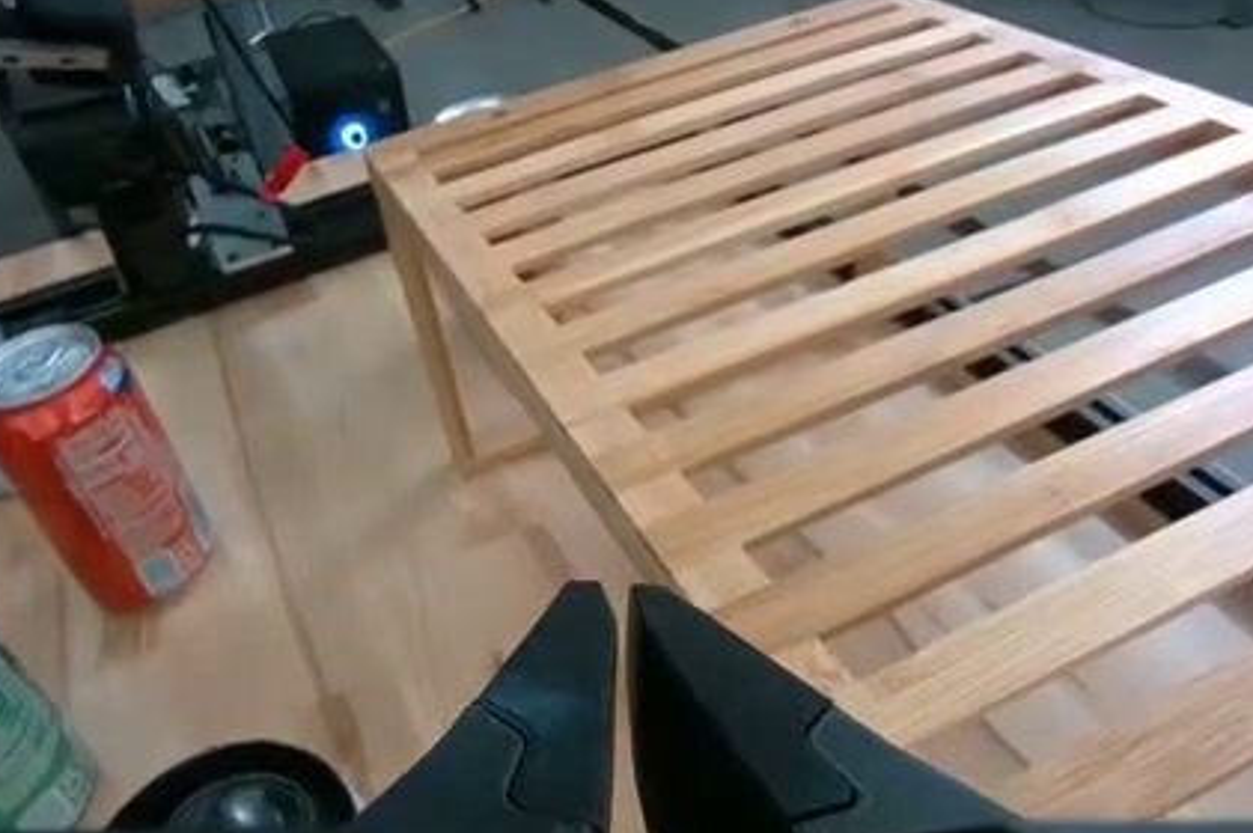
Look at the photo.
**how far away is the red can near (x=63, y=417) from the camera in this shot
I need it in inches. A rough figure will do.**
15

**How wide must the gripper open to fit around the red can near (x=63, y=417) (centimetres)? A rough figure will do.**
6

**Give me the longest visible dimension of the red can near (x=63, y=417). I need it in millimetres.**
128

